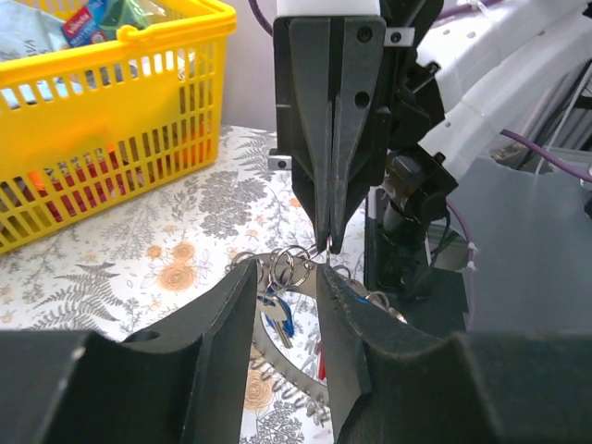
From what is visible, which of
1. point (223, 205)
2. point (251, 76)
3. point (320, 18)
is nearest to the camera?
point (320, 18)

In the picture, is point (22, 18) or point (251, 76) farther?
point (251, 76)

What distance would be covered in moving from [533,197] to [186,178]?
0.591 meters

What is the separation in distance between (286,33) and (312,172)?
0.258 feet

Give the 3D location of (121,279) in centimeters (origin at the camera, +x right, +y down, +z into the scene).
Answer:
(-20.8, 6.8, 45.0)

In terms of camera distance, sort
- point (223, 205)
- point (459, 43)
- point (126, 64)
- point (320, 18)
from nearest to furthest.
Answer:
point (320, 18)
point (459, 43)
point (126, 64)
point (223, 205)

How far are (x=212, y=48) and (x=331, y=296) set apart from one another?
1.517ft

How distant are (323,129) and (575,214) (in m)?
0.615

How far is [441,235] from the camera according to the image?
1.763 ft

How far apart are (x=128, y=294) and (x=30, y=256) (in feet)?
0.492

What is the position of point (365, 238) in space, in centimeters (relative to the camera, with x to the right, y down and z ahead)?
(11.1, 1.8, 52.4)

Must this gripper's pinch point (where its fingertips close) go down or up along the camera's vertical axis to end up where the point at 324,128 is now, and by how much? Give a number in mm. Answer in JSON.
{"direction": "up", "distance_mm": 69}

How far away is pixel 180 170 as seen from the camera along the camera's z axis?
57.7 cm

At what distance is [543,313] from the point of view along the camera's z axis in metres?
0.456

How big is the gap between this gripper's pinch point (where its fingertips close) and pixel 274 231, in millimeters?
376

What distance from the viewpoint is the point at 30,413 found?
1.16 inches

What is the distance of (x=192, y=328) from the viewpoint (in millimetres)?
79

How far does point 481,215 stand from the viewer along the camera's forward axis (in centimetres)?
57.8

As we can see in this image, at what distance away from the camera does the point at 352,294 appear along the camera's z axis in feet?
0.342

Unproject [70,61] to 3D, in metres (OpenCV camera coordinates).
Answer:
(-0.219, -0.164, 0.359)

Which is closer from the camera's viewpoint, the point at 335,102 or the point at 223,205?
the point at 335,102

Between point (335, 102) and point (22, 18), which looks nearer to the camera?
point (335, 102)

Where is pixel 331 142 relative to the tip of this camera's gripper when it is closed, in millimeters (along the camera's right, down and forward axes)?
(24, -61, 41)

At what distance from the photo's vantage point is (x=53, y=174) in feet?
1.427

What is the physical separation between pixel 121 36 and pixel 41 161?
170 mm

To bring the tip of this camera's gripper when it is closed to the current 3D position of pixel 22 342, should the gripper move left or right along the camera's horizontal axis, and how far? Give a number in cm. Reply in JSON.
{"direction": "left", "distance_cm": 2.3}

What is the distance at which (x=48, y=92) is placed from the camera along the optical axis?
375 mm
